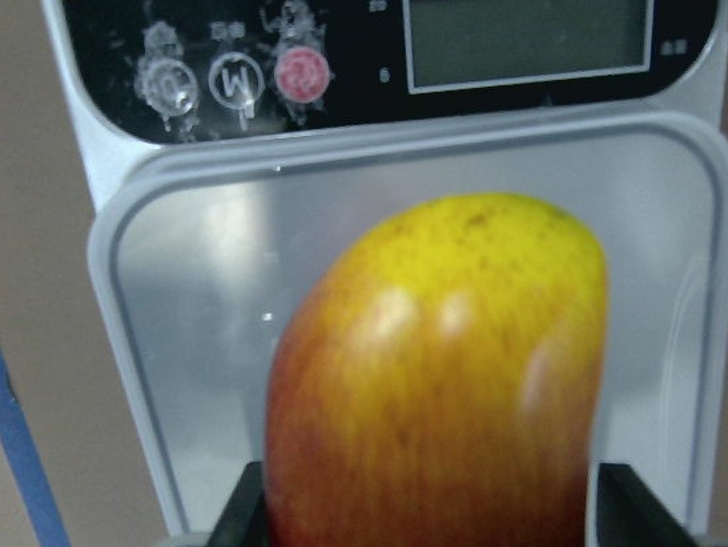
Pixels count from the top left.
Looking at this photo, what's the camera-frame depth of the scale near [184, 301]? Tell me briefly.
Roughly 17.2 centimeters from the viewpoint.
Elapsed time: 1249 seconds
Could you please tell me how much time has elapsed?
The elapsed time is 1249 seconds.
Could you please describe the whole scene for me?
A yellow and red mango rests in a translucent, pale tray on a digital scale with a black control panel and a blank-looking display. Dark gripper tips are visible on either side of the fruit at the bottom of the view. The surface underneath is brown, with a blue strip at the left edge.
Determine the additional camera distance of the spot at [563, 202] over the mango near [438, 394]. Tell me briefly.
By about 4.8 centimeters.
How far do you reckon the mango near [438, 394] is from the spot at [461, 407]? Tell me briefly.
Just about 0.5 centimeters.
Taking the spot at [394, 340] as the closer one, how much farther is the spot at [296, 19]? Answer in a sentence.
It's 2.6 centimeters deeper.
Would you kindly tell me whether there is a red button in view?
Yes, there is.
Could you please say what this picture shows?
The picture shows a close view of a mango on a digital kitchen scale, with the dark tips of a gripper beside it.
